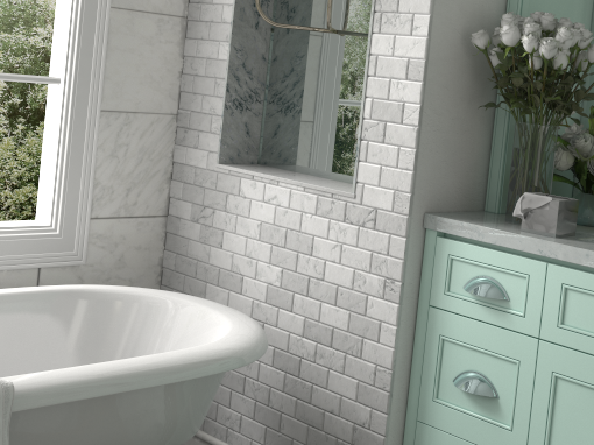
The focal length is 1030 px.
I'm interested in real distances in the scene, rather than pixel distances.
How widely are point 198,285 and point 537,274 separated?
144 centimetres

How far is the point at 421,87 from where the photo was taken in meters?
3.02

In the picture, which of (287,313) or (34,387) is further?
(287,313)

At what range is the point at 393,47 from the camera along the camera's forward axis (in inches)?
122

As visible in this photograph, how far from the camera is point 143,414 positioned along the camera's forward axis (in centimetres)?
278

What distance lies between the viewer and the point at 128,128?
3804 mm

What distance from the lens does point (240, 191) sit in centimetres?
366

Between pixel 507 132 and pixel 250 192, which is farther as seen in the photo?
pixel 250 192

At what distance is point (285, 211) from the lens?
3.49 m

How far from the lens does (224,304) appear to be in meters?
3.74

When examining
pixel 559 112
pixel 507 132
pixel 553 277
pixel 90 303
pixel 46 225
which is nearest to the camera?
pixel 553 277

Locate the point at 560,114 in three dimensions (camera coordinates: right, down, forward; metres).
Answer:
(0.79, -0.32, 3.02)

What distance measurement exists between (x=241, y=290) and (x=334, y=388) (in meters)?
0.54

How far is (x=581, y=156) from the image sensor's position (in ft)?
10.0

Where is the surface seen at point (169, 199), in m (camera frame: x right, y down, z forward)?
(-0.48, -0.09, 3.98)

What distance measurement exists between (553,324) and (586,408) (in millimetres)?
232

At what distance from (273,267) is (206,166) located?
1.67ft

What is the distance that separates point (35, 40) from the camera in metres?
9.02

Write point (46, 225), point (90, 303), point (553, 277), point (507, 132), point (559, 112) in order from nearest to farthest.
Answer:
point (553, 277) → point (559, 112) → point (507, 132) → point (90, 303) → point (46, 225)

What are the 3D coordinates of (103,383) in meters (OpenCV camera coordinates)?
(-0.46, 0.38, 2.60)

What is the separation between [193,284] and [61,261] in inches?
18.7

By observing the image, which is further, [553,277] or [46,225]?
[46,225]

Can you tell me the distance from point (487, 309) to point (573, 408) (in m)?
0.37
